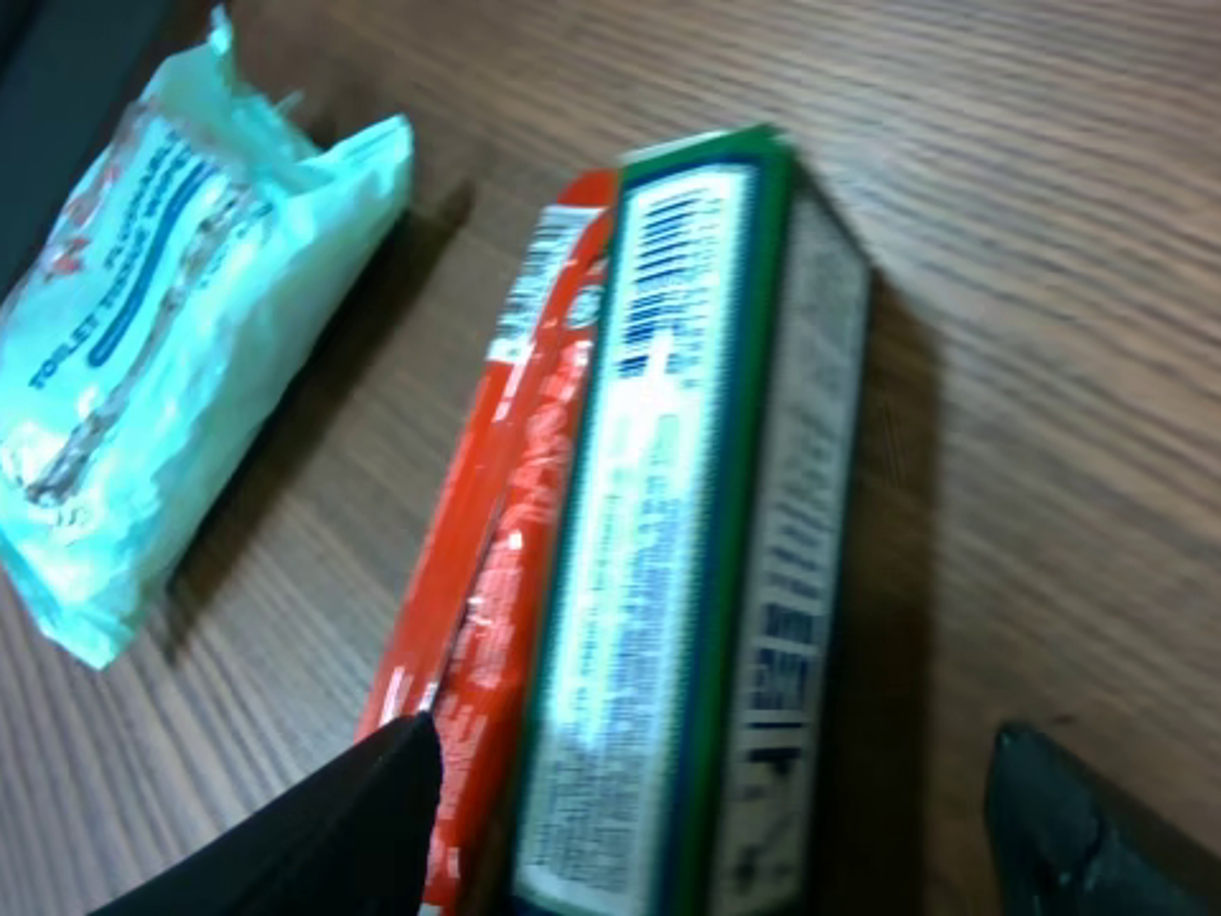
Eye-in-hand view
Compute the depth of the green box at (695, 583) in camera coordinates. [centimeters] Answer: 8.5 cm
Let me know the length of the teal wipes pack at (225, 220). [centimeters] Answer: 11.1 cm
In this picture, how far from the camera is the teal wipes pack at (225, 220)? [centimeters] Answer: 15.5 cm
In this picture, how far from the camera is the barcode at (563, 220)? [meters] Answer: 0.146 m
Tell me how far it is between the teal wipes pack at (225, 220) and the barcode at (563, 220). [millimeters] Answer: 67 mm
